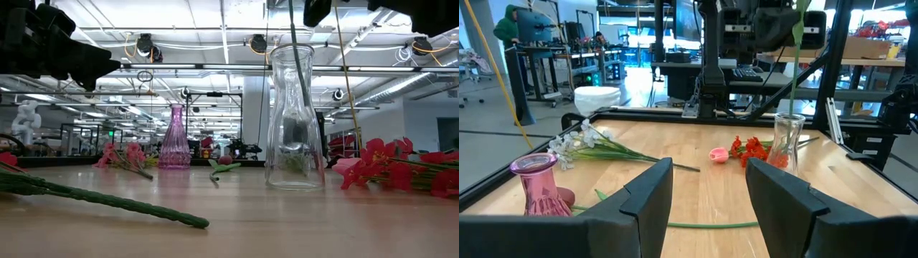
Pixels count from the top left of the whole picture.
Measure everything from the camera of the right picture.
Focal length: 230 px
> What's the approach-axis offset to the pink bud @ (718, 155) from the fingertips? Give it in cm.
36.2 cm
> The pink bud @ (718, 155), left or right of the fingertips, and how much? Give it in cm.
Right: 4.9 cm
